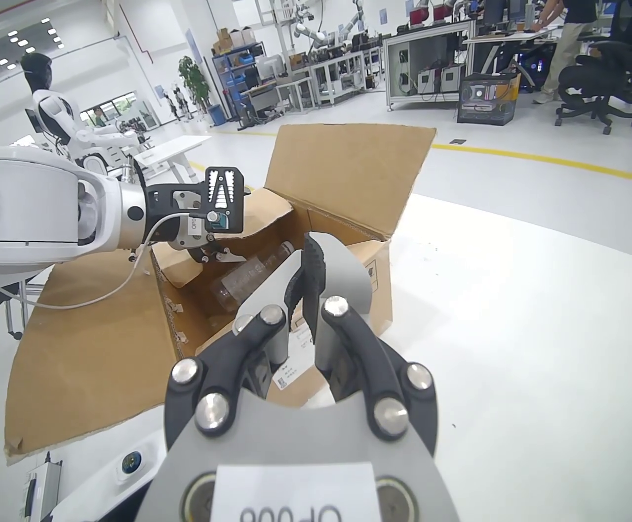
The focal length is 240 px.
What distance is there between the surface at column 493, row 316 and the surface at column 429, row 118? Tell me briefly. I'd say 323.7 cm.
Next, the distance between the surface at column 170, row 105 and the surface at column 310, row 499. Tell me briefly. 747.7 cm
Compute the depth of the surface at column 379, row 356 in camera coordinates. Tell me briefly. About 6.9 cm from the camera.
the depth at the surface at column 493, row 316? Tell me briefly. 32.1 cm or so.
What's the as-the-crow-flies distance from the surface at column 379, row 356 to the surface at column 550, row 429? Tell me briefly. It comes to 31.4 cm.
